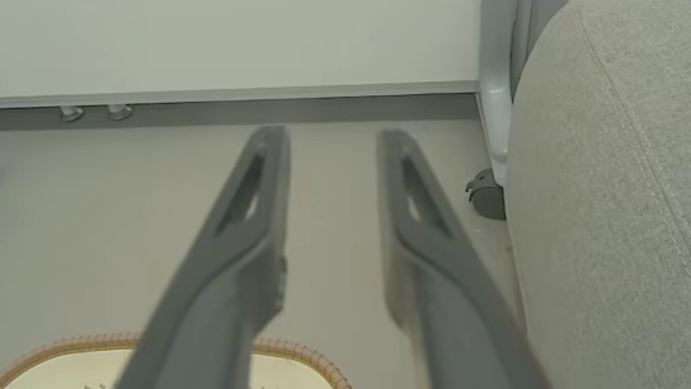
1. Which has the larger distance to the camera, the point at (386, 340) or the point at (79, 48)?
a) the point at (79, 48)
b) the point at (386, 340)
a
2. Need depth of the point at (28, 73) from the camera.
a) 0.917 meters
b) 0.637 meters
a
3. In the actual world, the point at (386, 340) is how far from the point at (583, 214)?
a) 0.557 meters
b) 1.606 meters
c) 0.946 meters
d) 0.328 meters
d
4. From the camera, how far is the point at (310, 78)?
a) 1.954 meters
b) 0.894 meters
b
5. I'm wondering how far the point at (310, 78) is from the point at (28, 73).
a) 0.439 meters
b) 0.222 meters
a
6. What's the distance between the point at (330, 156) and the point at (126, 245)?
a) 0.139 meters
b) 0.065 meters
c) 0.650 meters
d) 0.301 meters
d
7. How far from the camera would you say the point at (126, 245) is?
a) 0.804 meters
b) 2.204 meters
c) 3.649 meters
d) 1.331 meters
a
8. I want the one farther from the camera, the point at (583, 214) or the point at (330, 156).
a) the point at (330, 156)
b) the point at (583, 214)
a
